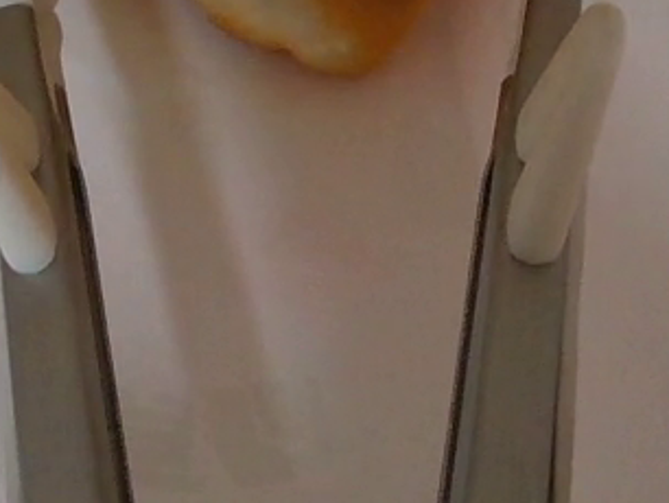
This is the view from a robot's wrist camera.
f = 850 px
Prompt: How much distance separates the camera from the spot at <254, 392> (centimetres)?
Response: Roughly 20.0 cm

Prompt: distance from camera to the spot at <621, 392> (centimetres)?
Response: Roughly 24.4 cm

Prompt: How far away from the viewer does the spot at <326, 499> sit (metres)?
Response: Roughly 0.202 m

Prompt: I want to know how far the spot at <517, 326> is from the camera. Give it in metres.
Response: Roughly 0.088 m

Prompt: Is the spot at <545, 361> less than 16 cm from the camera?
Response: Yep

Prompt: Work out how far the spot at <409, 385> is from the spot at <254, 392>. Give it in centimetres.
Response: Roughly 4.1 cm

